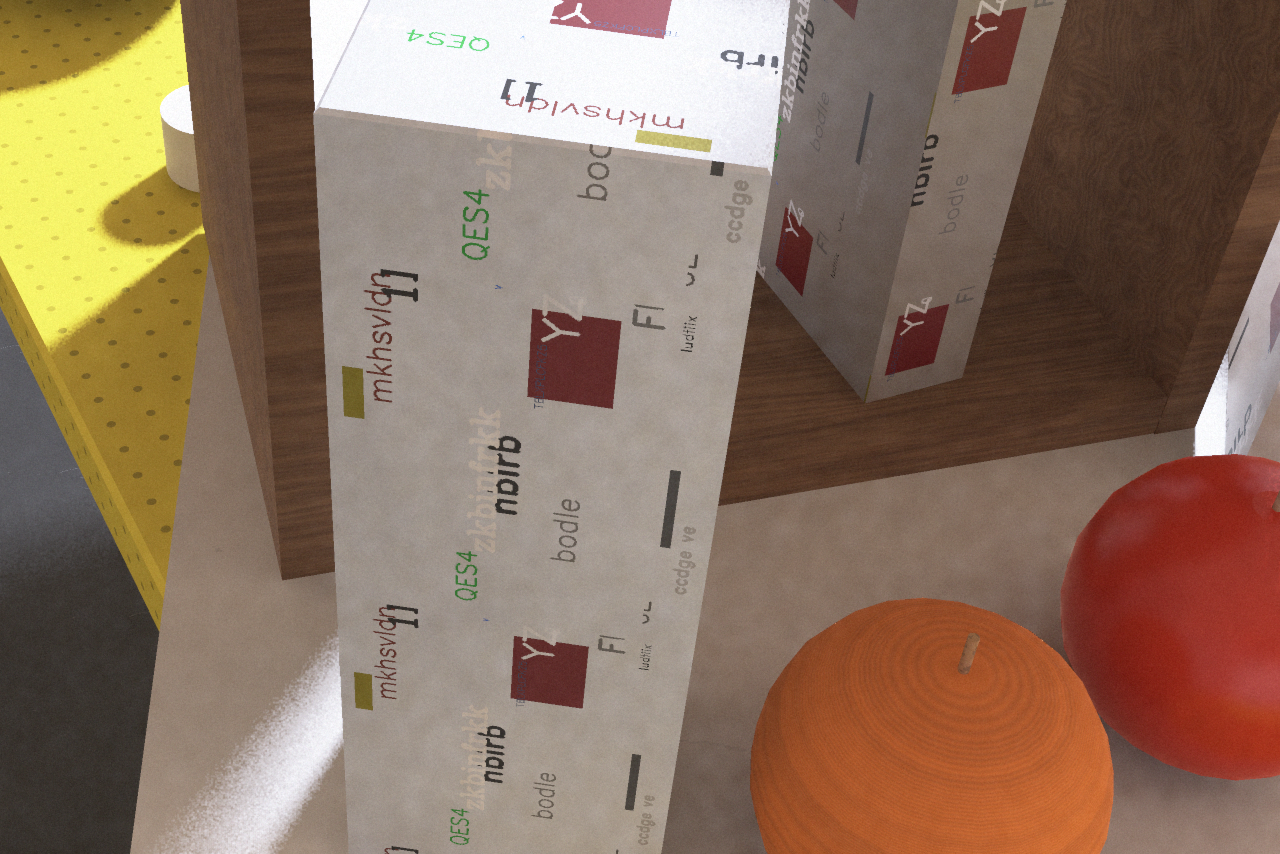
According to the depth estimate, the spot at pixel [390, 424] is 30 cm from the camera.
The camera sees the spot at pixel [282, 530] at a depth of 44 cm.
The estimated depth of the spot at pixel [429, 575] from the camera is 33 cm.
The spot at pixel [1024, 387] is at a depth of 52 cm.
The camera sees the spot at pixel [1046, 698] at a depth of 36 cm.
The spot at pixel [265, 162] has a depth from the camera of 37 cm.
